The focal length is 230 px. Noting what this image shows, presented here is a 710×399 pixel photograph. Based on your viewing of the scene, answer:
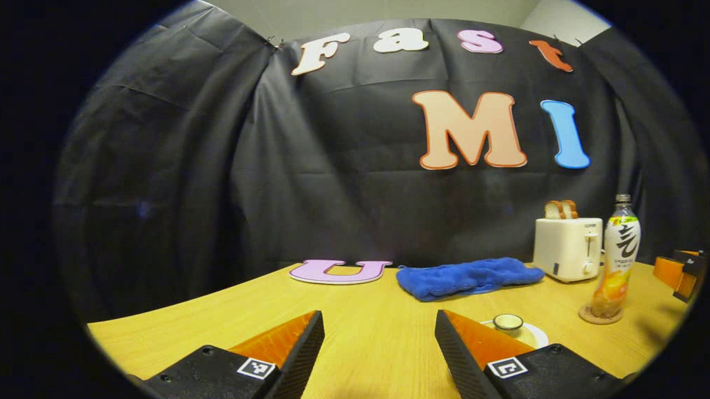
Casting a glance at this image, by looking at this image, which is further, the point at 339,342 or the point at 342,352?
the point at 339,342

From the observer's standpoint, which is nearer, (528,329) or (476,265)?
(528,329)

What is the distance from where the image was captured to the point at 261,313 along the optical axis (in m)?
0.319

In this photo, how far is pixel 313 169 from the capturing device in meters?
0.821

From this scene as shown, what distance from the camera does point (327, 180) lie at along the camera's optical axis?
2.657 ft

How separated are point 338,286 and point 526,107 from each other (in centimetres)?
90.5

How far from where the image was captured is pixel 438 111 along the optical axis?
64.7cm

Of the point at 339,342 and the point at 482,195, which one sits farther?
the point at 482,195

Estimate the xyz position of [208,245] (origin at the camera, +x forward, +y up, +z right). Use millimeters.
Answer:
(680, -174, -544)

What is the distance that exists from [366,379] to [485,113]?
0.824 metres

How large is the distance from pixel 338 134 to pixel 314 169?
0.173 metres

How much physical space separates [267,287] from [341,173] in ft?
1.644

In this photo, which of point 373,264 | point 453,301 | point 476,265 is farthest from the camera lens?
point 373,264

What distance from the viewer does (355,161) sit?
2.562 feet

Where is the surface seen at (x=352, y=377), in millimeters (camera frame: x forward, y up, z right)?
(164, -209, -11)

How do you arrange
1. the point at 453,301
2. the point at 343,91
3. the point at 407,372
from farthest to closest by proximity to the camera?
the point at 343,91
the point at 453,301
the point at 407,372

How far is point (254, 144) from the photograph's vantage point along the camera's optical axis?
0.816 m

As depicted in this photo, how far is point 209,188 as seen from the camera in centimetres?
69.9

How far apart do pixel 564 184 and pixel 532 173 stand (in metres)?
0.150

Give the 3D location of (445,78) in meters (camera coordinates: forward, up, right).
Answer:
(0.660, 0.516, 0.310)

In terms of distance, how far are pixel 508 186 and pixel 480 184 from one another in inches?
3.99

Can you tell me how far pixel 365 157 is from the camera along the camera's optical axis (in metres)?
0.764

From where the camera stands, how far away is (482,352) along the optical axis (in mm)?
67
